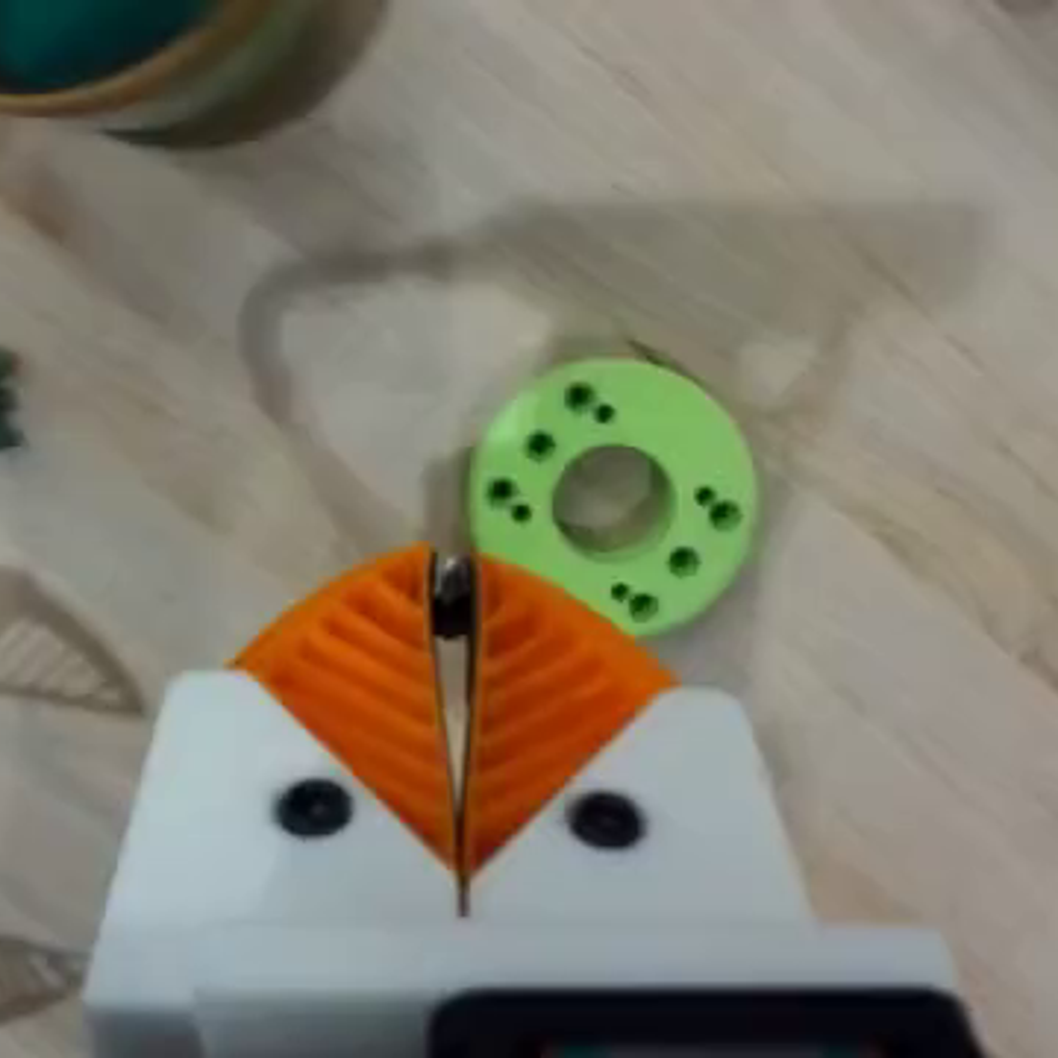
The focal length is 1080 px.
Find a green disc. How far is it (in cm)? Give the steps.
Location: (615, 401)
Endpoints: (497, 418), (748, 553)
Apparent size = sqrt((748 - 497)^2 + (553 - 418)^2) = 285 px
Actual size ≈ 8.9 cm
Distance = focal length * actual size / apparent size = 1080 * 8.9 / 285 = 33.7 cm
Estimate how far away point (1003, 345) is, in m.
0.338
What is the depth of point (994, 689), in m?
0.363
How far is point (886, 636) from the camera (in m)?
0.361
